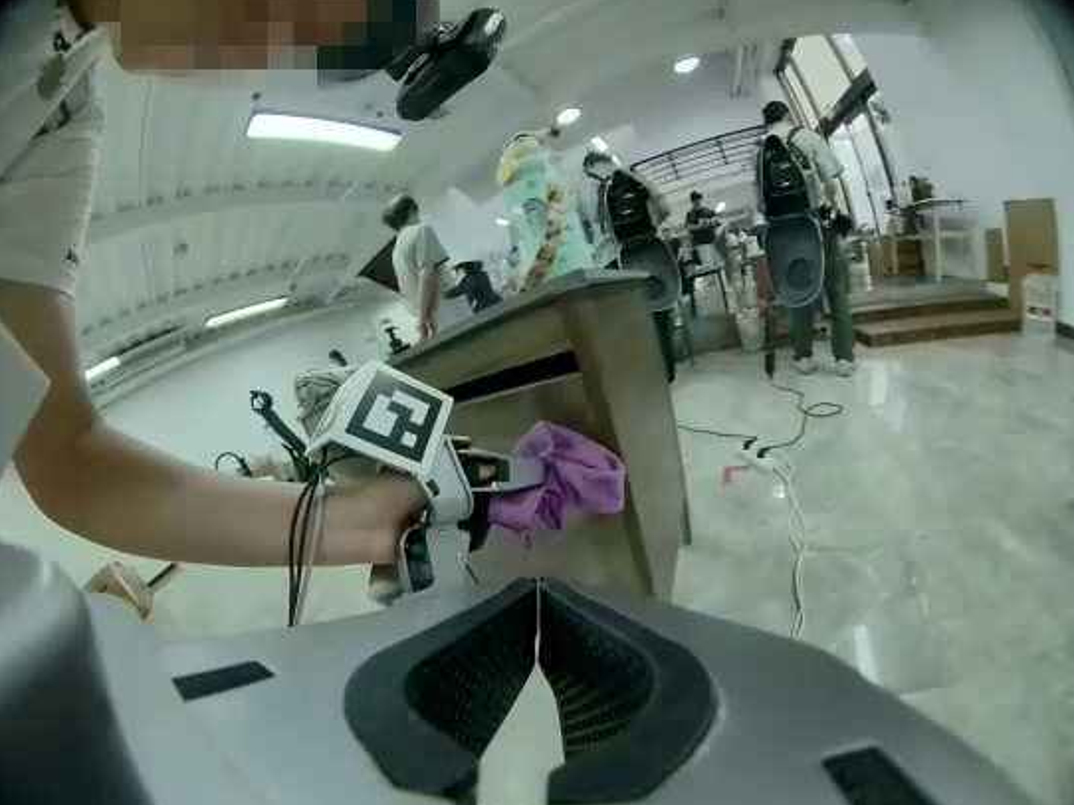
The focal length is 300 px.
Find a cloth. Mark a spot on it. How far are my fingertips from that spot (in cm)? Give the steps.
Where the fingertips would meet: pixel (518, 573), depth ≈ 10.7 cm
Cloth: pixel (585, 478), depth ≈ 28.5 cm
Ahead = object depth - fingertip depth = 28.5 - 10.7 = 17.8 cm
Right of the fingertips ≈ 5.4 cm
Down from the fingertips ≈ -0.8 cm
Distance = √(ahead² + right² + down²) = √(17.8² + 5.4² + (-0.8)²) = 18.6 cm
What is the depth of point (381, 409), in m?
0.175
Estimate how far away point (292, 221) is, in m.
2.299
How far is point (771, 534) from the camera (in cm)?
70.1
